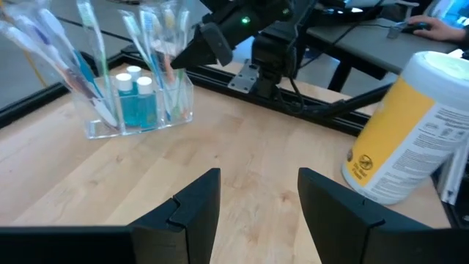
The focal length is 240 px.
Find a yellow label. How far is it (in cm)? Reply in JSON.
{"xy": [406, 105], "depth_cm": 29.4}
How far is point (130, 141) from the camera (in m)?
0.403
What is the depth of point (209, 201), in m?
0.080
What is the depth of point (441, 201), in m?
0.405
